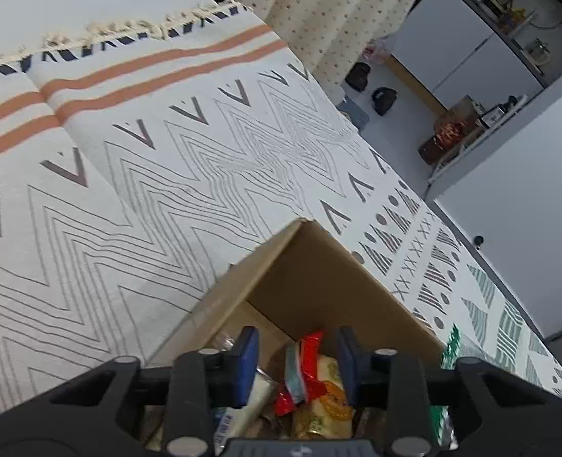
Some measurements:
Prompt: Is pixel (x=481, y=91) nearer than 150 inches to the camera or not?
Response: yes

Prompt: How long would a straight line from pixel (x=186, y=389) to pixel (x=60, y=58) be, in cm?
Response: 38.3 centimetres

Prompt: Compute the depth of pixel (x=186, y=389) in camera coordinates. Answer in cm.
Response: 7.9 centimetres

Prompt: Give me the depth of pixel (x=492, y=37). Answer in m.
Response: 1.965 metres

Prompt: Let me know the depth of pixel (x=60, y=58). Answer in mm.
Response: 320 millimetres

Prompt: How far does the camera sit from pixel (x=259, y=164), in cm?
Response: 40.4 centimetres

